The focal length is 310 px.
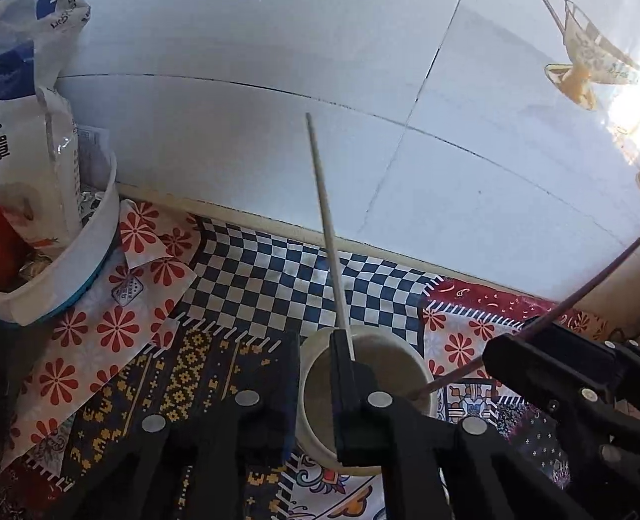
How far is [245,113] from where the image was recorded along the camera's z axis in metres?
0.202

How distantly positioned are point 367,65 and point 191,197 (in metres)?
0.201

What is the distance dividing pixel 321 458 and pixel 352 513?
114 mm

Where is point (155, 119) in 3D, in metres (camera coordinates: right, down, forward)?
(-0.136, -0.117, 0.209)

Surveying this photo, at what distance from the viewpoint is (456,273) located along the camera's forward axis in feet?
0.974

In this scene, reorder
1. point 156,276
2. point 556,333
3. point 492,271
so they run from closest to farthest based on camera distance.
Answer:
point 556,333 < point 156,276 < point 492,271

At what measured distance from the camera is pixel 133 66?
0.555 feet

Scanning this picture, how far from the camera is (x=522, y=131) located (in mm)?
170

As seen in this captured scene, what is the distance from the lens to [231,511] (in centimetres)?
4.2

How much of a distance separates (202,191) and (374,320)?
20.7 cm

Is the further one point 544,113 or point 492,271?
point 492,271

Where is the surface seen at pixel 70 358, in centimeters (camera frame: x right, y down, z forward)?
(-20.9, 8.1, 18.2)

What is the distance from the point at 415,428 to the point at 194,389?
210mm

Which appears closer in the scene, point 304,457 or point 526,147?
point 526,147

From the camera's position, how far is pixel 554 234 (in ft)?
0.762

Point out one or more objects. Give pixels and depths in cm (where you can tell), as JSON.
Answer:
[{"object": "white tub", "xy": [83, 260], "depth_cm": 17.9}, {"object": "patterned cloth", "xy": [268, 280], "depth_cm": 29.3}, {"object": "pale chopstick", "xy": [327, 231]}, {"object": "blue-and-white food bag", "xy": [19, 91]}]

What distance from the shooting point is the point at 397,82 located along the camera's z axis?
0.168m

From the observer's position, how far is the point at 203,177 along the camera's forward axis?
0.254m
